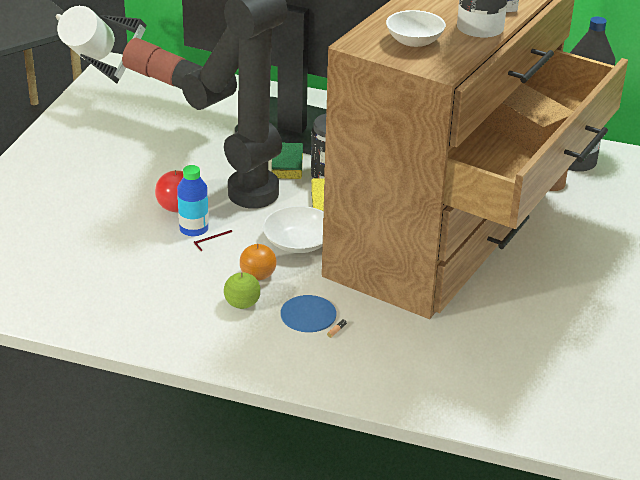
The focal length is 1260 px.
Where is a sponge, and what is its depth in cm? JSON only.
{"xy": [289, 161], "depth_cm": 248.1}
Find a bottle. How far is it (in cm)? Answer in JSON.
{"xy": [192, 202], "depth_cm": 227.6}
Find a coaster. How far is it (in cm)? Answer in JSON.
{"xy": [308, 313], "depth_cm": 214.3}
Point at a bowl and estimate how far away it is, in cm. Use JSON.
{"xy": [295, 228], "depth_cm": 234.0}
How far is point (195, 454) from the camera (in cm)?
309.3
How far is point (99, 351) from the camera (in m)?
2.059
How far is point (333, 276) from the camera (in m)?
2.216
